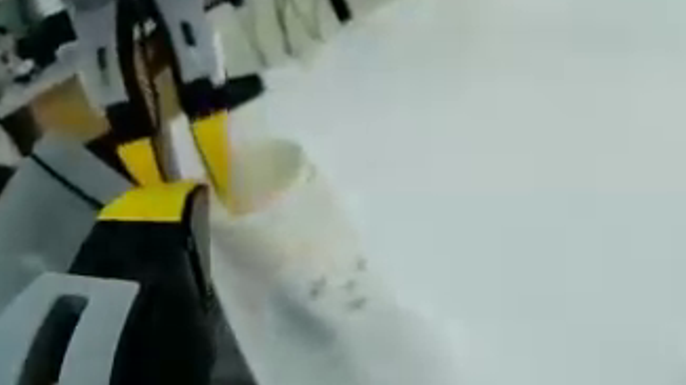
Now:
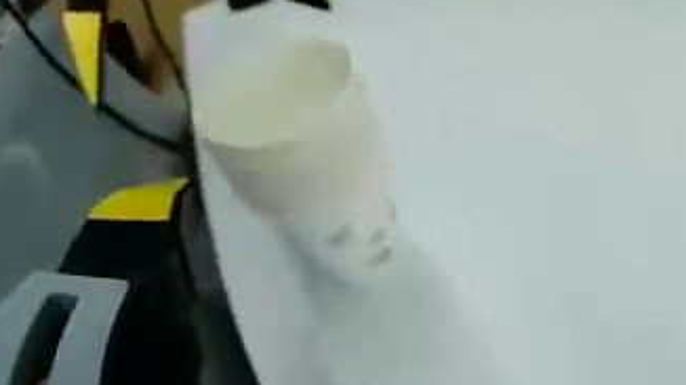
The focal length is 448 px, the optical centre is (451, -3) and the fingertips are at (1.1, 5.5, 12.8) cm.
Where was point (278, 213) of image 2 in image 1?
[270, 273]
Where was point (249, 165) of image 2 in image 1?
[244, 238]
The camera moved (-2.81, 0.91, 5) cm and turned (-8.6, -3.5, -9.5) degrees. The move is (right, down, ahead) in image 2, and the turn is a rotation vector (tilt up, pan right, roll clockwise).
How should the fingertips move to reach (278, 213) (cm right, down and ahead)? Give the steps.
Same point in image 1: (270, 273)
Lens distortion: too large to triangulate
Depth by eye ≈ 15.4 cm
Right of the camera ≈ -6.9 cm
Down from the camera ≈ 8.6 cm
From the fingertips = (right, down, depth) − fingertips = (-6.9, 8.6, 15.4) − (1.1, 5.5, 12.8) = (-8.0, 3.1, 2.6) cm
Is that point where the fingertips would close? no
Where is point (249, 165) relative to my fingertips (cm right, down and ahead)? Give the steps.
Same point in image 1: (244, 238)
Lens distortion: too large to triangulate
Depth by eye ≈ 14.3 cm
Right of the camera ≈ -7.4 cm
Down from the camera ≈ 6.1 cm
From the fingertips = (right, down, depth) − fingertips = (-7.4, 6.1, 14.3) − (1.1, 5.5, 12.8) = (-8.5, 0.6, 1.5) cm
Is that point where the fingertips would close? no
